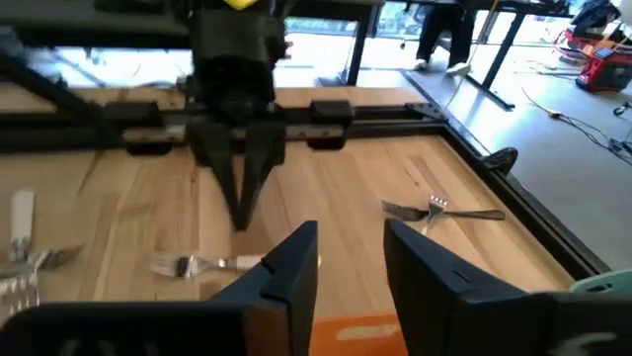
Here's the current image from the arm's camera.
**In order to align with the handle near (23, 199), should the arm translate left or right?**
left

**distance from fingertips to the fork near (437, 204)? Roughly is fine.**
approximately 14 in

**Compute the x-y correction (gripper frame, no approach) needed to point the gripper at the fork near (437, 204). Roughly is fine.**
6 in to the right, then 5 in down

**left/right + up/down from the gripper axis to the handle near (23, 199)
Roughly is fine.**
13 in to the left, then 3 in down

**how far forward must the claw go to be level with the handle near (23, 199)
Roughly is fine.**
approximately 8 in

